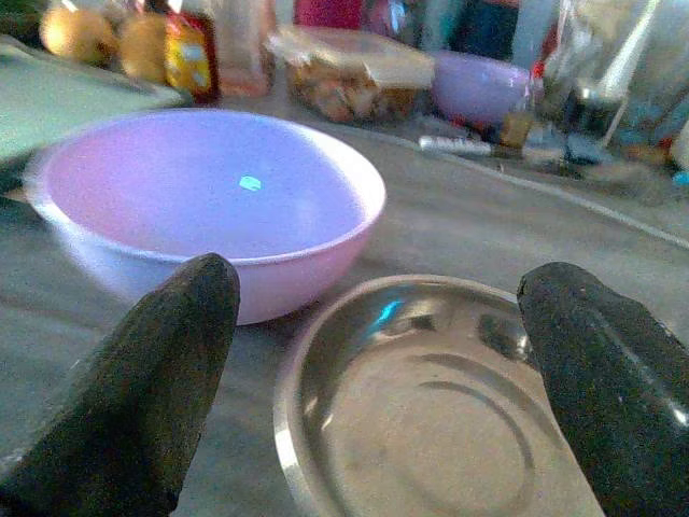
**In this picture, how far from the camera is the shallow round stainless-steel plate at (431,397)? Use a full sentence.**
The depth of the shallow round stainless-steel plate at (431,397) is 176 mm.

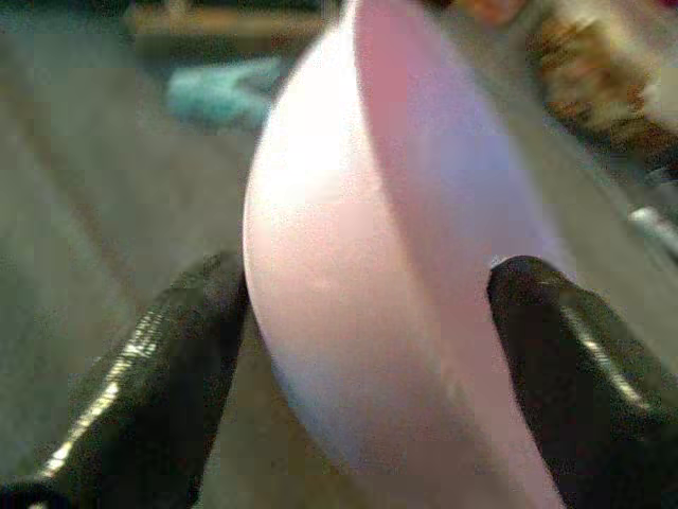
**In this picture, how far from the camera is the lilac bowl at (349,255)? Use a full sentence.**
The depth of the lilac bowl at (349,255) is 71 mm.

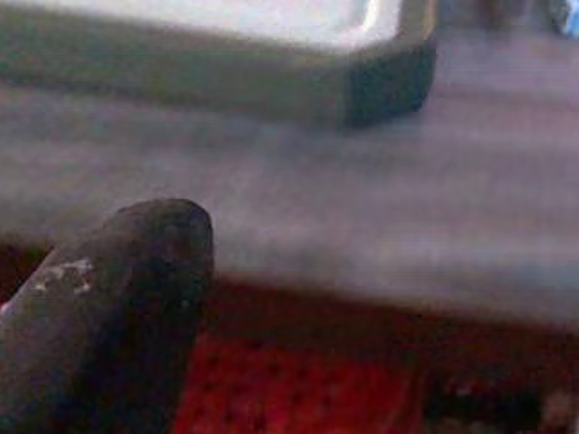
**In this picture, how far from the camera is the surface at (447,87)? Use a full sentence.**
The depth of the surface at (447,87) is 216 mm.

